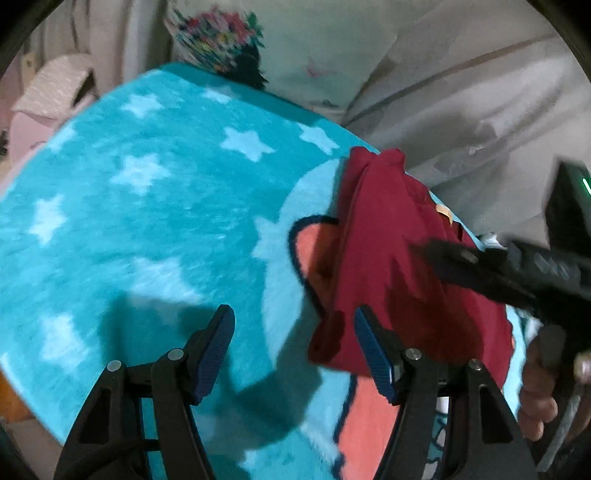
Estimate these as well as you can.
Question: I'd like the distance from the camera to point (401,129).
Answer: 30.6 centimetres

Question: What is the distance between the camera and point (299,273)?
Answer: 17.9 centimetres

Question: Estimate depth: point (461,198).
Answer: 35.1 centimetres

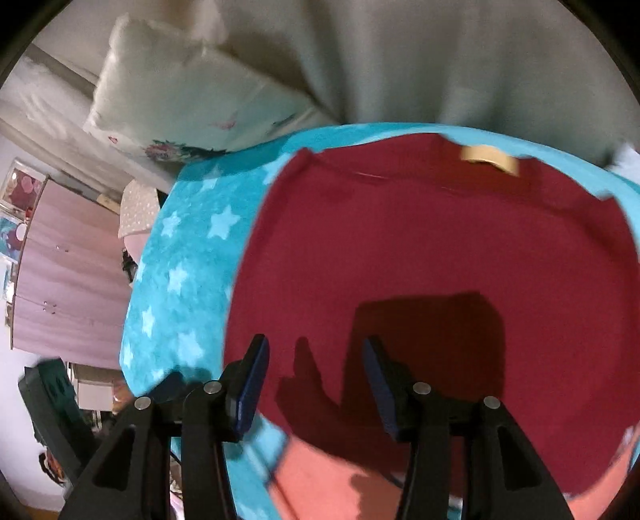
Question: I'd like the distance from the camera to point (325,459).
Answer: 16.4 centimetres

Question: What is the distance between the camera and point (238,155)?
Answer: 33.5 centimetres

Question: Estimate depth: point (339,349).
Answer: 17.2 centimetres

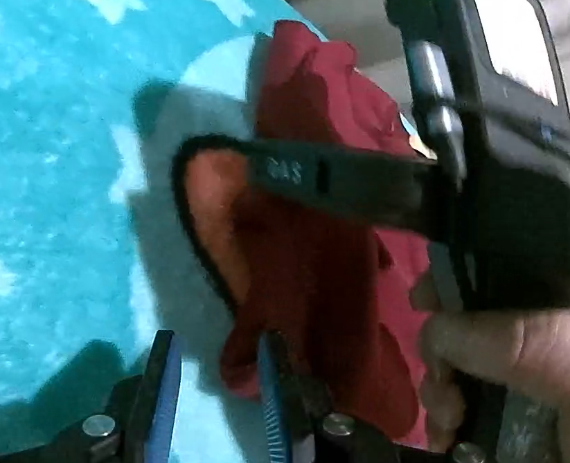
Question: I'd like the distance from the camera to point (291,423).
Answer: 7.8 centimetres

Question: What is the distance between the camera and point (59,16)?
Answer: 16.1 centimetres

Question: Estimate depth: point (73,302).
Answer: 13.2 centimetres

